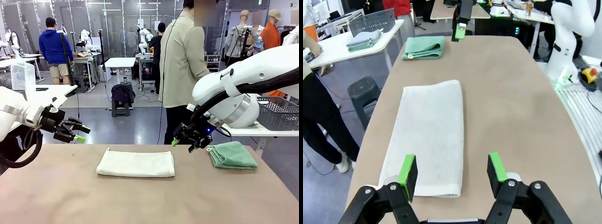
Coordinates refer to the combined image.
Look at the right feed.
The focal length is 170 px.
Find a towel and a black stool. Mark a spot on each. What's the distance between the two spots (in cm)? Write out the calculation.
Towel: pixel (426, 133), depth: about 41.7 cm
Black stool: pixel (364, 91), depth: about 130.4 cm
Difference across the image: about 72.7 cm
Depth difference = 130.4 - 41.7 = 88.7 cm
Straight-line distance = sqrt(difference across the image^2 + depth difference^2) = sqrt(72.7^2 + 88.7^2) = 114.7 cm
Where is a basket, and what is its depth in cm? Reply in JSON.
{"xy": [373, 22], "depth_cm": 90.7}
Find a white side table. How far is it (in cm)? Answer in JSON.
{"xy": [331, 47], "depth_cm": 97.3}
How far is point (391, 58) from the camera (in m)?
2.490
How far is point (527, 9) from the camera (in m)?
1.480
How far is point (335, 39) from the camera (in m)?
1.090
